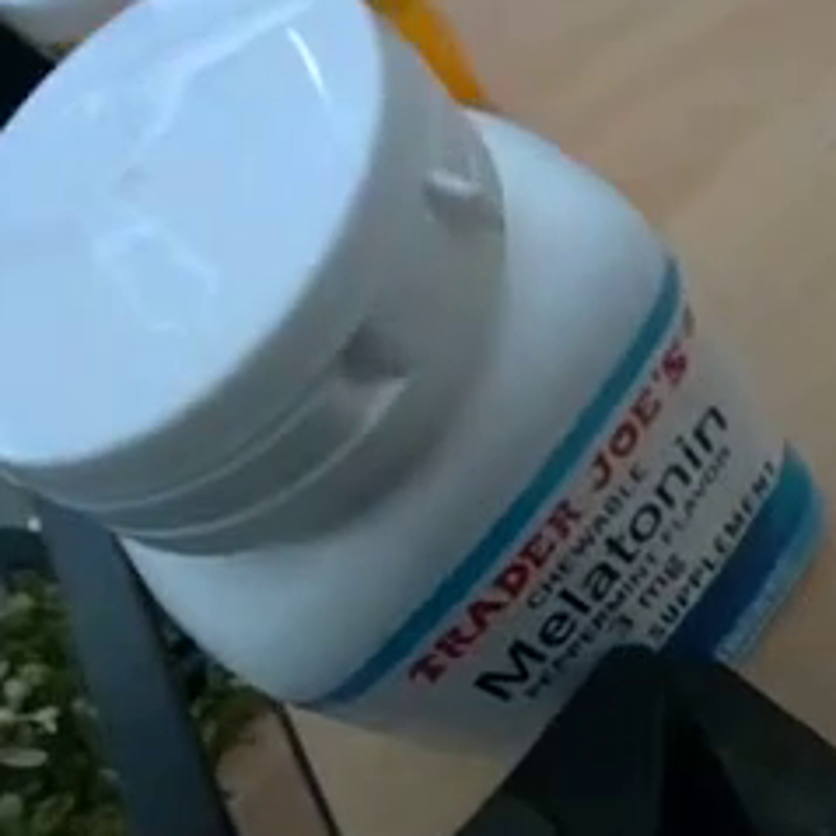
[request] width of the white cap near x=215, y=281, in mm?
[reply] 35
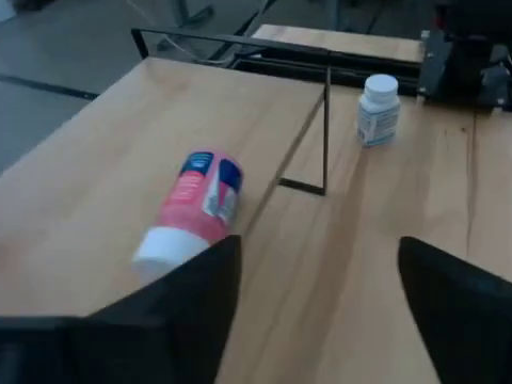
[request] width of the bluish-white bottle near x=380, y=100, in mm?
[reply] 52
